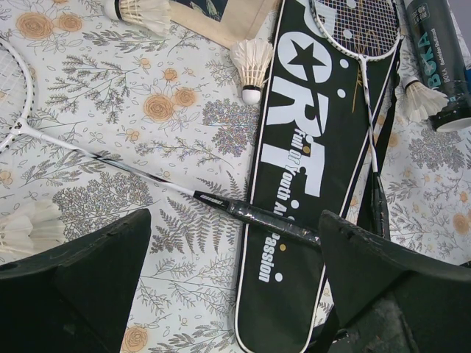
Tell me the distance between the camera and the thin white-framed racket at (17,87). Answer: roughly 34 centimeters
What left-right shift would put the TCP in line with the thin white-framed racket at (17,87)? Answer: left 26 centimeters
